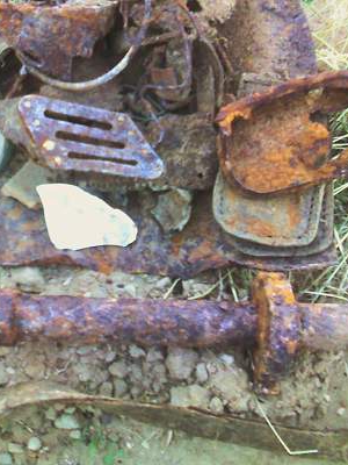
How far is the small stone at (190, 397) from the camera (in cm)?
43.0
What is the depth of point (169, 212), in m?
0.464
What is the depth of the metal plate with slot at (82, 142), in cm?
43.3
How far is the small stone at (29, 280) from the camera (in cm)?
45.5
